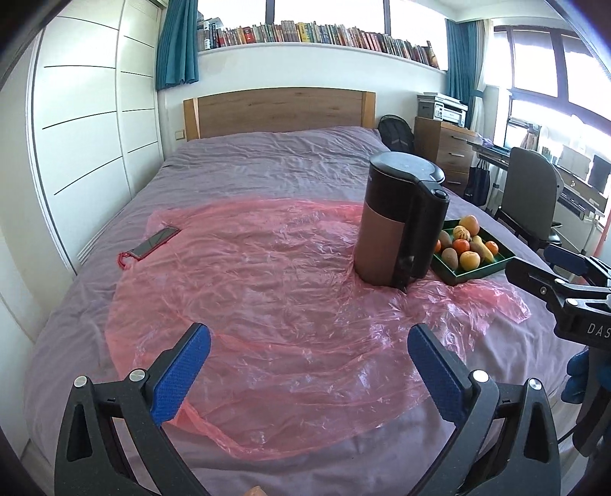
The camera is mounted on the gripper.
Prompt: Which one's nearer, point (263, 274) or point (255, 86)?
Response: point (263, 274)

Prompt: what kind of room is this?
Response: a bedroom

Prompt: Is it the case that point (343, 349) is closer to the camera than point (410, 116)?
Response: yep

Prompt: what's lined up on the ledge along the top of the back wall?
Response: a row of books

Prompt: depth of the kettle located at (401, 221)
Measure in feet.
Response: 1.1 feet

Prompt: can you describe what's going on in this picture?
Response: a gripper with blue pads is held over a bed with a purplish-grey cover and a crumpled sheet of pink plastic on it. a big dark jug-like appliance, a green tray of fruit and a slim dark object with a red cord are lying on the bed. behind it there's a wooden headboard, a long row of books by the windows, and a desk with a chair on the right.

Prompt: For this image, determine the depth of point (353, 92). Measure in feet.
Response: 5.0 feet

